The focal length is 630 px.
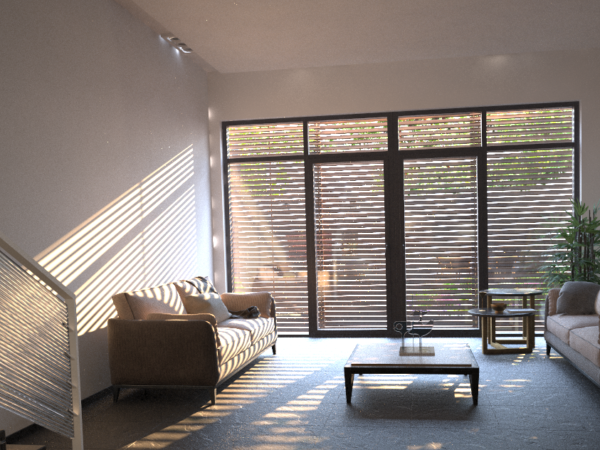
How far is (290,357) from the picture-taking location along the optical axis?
696 cm

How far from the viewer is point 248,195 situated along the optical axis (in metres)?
8.61

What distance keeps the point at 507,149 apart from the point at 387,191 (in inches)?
61.9

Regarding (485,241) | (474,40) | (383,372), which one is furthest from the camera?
(485,241)

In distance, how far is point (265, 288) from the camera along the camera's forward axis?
8.55 m

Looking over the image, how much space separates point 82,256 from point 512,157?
5358 millimetres

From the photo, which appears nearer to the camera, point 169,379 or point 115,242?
point 169,379

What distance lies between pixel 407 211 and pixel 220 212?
8.10 feet

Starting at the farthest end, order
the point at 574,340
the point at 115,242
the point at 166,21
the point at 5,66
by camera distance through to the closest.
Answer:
the point at 166,21 → the point at 115,242 → the point at 574,340 → the point at 5,66

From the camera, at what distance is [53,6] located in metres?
5.03

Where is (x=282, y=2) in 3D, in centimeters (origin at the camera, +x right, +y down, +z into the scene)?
(-15, -197, 581)

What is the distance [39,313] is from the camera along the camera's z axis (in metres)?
3.00

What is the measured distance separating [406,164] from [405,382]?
3.49 m

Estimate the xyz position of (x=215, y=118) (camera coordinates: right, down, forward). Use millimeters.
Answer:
(-1117, -1399, 8533)

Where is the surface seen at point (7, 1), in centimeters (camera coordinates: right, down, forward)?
(-198, -151, 448)

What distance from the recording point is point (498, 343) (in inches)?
281

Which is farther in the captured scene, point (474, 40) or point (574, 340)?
point (474, 40)

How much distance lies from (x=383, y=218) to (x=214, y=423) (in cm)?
442

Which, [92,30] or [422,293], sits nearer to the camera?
[92,30]

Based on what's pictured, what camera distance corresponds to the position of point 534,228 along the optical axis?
7904 mm

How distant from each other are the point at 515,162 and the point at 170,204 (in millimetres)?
4292

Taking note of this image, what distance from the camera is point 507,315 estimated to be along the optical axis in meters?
6.64

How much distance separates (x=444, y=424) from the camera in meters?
4.26
